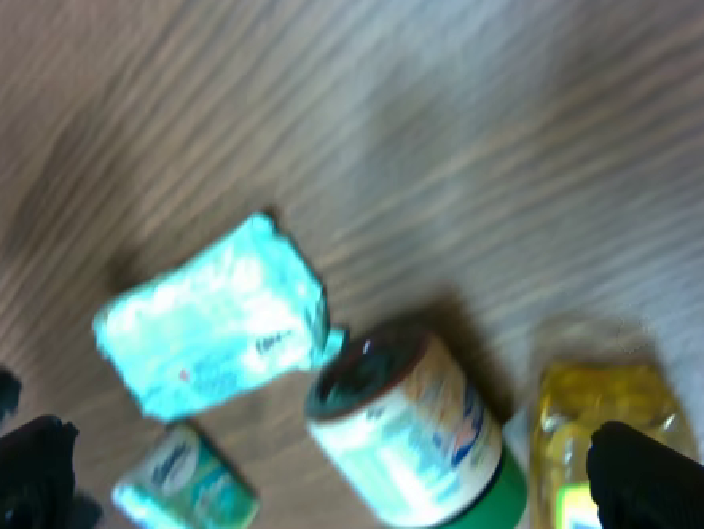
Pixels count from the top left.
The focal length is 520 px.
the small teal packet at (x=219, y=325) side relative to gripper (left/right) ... left
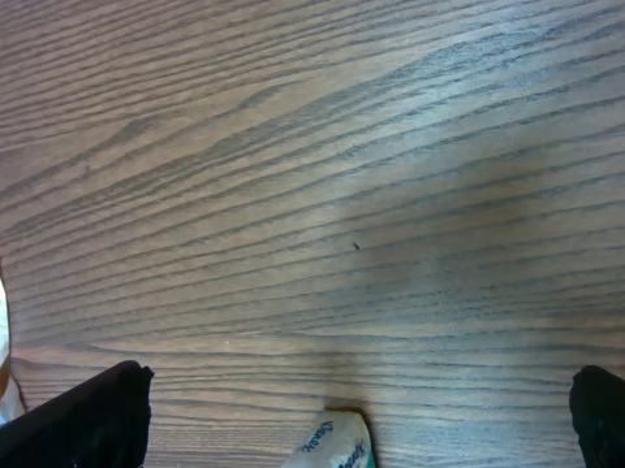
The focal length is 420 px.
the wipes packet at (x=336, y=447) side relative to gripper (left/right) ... left
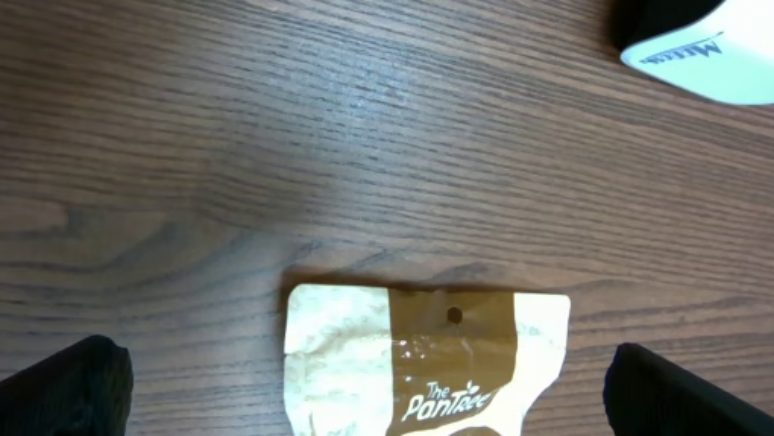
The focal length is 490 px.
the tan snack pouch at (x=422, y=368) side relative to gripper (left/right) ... right
